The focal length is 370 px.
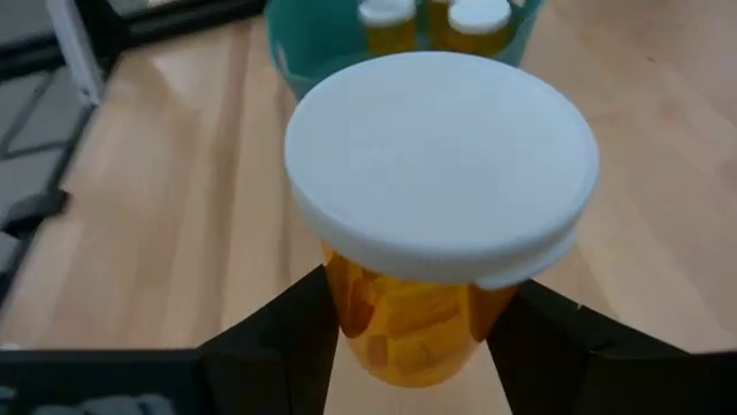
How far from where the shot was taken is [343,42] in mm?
366

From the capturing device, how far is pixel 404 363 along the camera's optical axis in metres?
0.084

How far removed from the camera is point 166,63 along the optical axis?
459 mm

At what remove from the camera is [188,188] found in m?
0.325

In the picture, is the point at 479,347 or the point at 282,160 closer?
the point at 479,347

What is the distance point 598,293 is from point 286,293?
201 mm

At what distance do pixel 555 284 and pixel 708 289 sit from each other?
78mm

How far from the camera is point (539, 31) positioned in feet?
1.181

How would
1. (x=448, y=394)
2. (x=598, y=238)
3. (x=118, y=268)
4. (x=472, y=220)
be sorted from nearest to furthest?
(x=472, y=220) → (x=448, y=394) → (x=598, y=238) → (x=118, y=268)

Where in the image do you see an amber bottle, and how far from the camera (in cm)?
(425, 302), 6.2 cm

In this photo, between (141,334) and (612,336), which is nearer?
(612,336)

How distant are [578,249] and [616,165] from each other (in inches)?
2.98

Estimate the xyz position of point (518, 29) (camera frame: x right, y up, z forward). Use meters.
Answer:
(0.104, 0.126, 0.260)

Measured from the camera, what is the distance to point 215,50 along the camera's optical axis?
0.456 meters

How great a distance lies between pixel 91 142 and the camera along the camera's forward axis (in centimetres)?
39.3

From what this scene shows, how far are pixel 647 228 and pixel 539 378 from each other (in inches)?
8.27

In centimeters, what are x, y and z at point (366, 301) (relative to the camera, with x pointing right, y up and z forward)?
(-0.1, -1.7, 6.7)

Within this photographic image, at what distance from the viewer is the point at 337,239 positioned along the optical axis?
50 mm
